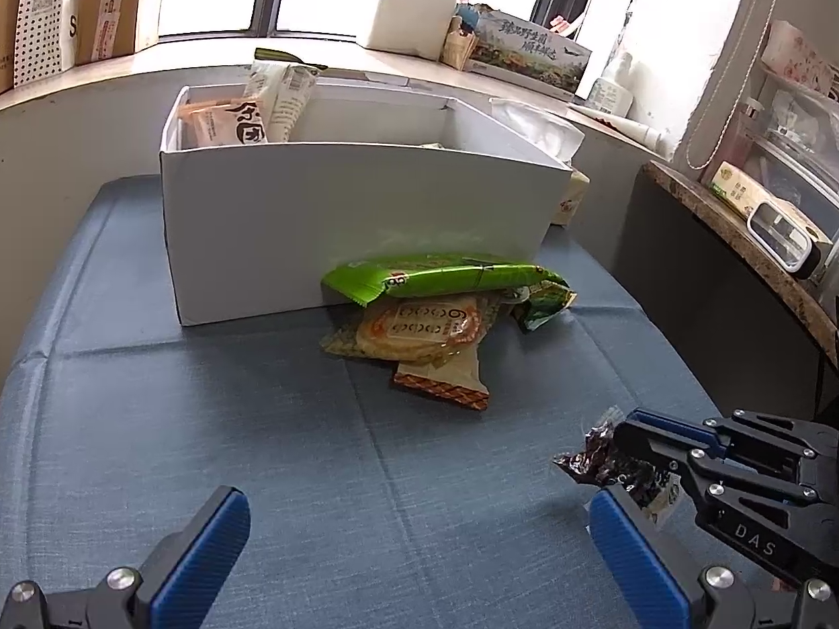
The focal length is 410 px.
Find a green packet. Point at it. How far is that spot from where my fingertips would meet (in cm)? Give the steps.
Where the fingertips would meet: pixel (421, 477), depth ≈ 13.1 cm
Green packet: pixel (447, 273), depth ≈ 22.2 cm
Ahead = object depth - fingertip depth = 22.2 - 13.1 = 9.1 cm
Right of the fingertips ≈ 1.4 cm
Down from the fingertips ≈ -8.8 cm
Straight-line distance = √(ahead² + right² + down²) = √(9.1² + 1.4² + (-8.8)²) = 12.7 cm
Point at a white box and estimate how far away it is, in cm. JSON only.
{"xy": [260, 221], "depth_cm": 21.0}
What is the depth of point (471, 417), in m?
0.249
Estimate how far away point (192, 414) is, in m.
0.200
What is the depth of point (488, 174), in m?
0.253
